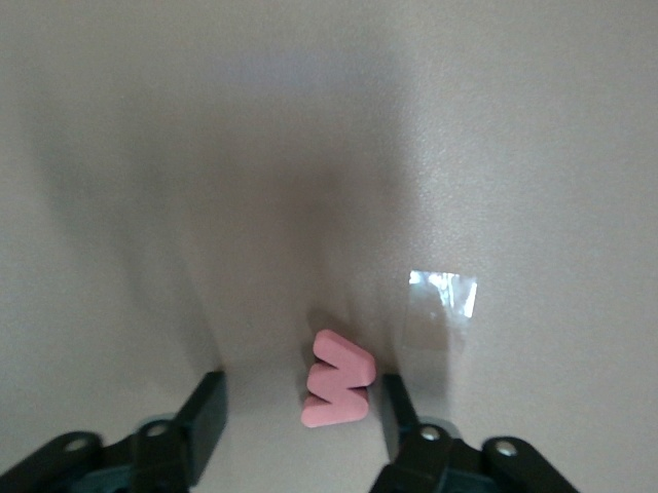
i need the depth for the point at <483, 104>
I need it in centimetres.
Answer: 13.3 centimetres
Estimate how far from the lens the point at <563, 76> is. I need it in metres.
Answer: 0.131 metres
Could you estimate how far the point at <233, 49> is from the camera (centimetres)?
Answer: 13.2 centimetres
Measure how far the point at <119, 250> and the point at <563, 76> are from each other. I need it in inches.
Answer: 6.5 inches
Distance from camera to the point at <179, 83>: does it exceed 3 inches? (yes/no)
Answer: Yes
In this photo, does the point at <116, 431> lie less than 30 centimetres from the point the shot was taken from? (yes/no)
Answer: Yes
